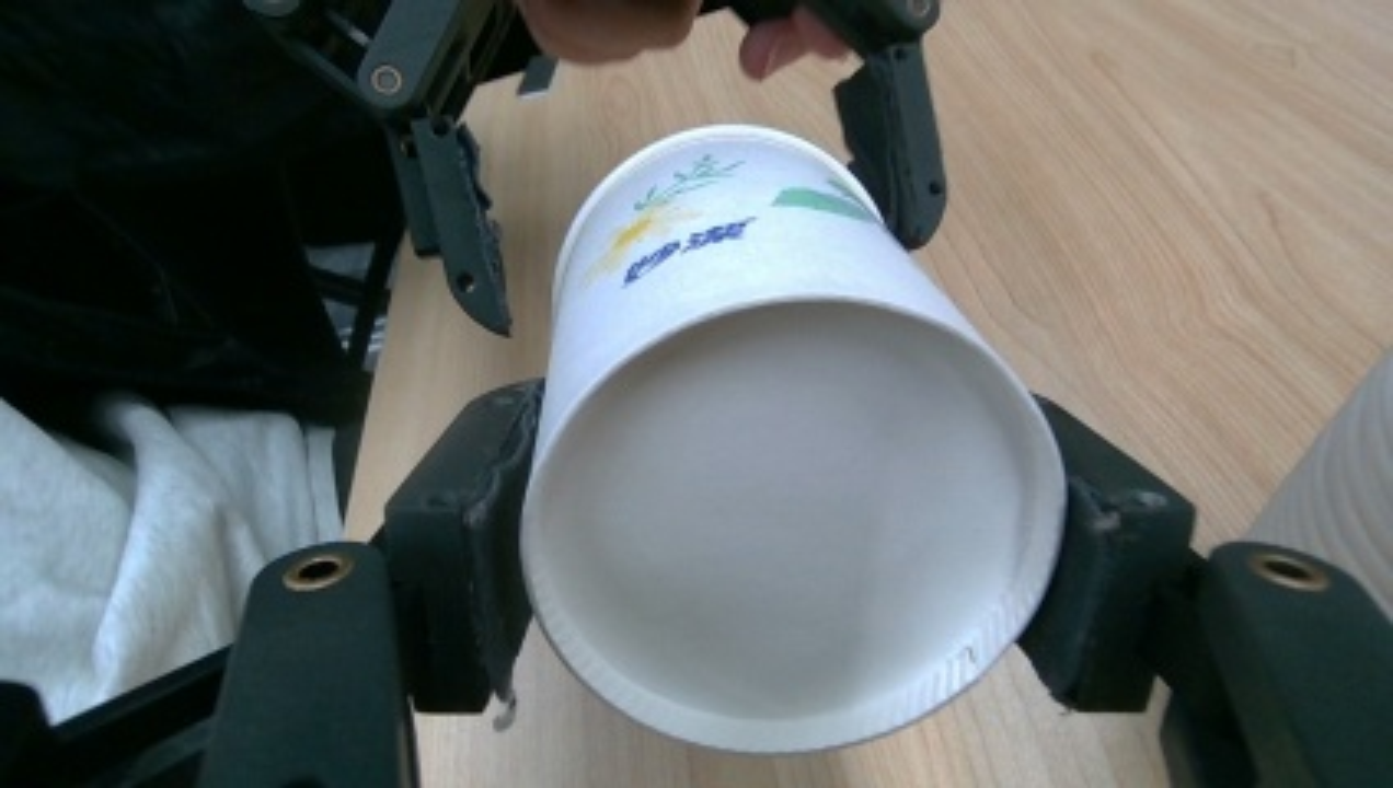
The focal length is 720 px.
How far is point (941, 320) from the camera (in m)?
0.063
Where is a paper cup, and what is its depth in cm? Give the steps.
Position in the image: (796, 510)
Opposite edges: (543, 629), (949, 300)
Span in pixels = √((949 − 543)² + (629 − 300)²) = 523 px
Actual span ≈ 5.1 cm
Depth = focal length × actual span / span in pixels = 720 × 5.1 / 523 = 7.0 cm
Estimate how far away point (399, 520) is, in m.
0.067
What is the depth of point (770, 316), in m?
0.063
